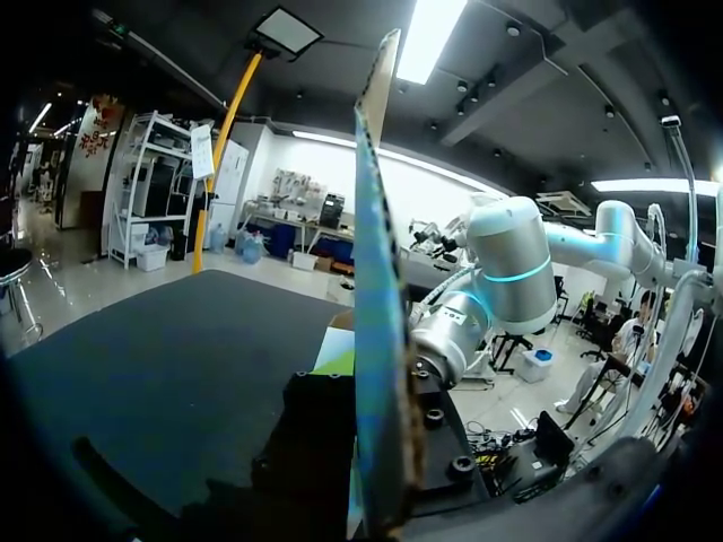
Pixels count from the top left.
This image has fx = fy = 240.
Query: Between the spot at pixel column 522, row 315 and the spot at pixel column 430, row 174, which is further from where the shot was taken?
Result: spot at pixel column 430, row 174
Query: Which is closer to where the photo was taken from, the spot at pixel column 176, row 277 or the spot at pixel column 475, row 339?
Result: spot at pixel column 475, row 339
Query: Looking at this photo, is the spot at pixel column 516, row 156 or the spot at pixel column 515, row 225 farther from where the picture was taken?
Result: spot at pixel column 516, row 156
Query: How far does the spot at pixel column 398, row 183 lie from the point of view of this shot (centimetres)? Number only.
Result: 473
Query: how far between the spot at pixel column 515, row 225 and the spot at pixel column 430, row 174
Measure in centimetres. Number only.
Result: 504
Query: Using depth, how far is the spot at pixel column 475, row 339 from the spot at pixel column 522, row 315 (centimetres)? Number only.
Result: 8
Query: For the log: distance between the spot at pixel column 398, row 183 and the spot at pixel column 516, row 156 (centimetres)? Number only.
Result: 266
